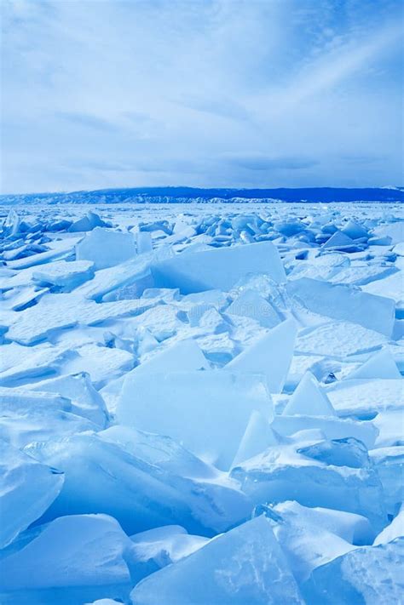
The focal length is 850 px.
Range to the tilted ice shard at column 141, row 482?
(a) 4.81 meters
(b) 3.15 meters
b
